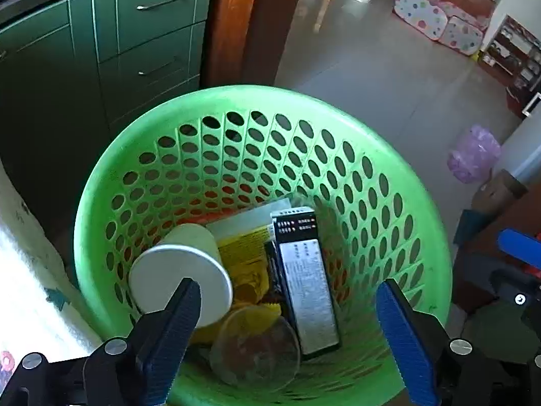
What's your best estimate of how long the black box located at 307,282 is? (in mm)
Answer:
129 millimetres end to end.
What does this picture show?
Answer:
It shows my gripper above a round green plastic basket with holes in its sides, holding a paper cup, a clear plastic cup, a black and white box and some yellow packaging.
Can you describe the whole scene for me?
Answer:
I'm looking down into a green perforated basket with a few discarded-looking items at the bottom, and my gripper's fingers are spread over its near side. Dark green drawers stand behind it on the left, and a shiny floor stretches away on the right. A crumpled purple plastic bag and some other household things are visible further off on the right.
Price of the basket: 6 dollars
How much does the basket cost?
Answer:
6 dollars
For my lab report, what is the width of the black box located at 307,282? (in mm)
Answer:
Around 43 millimetres across.
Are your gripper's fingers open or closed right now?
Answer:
They are open.
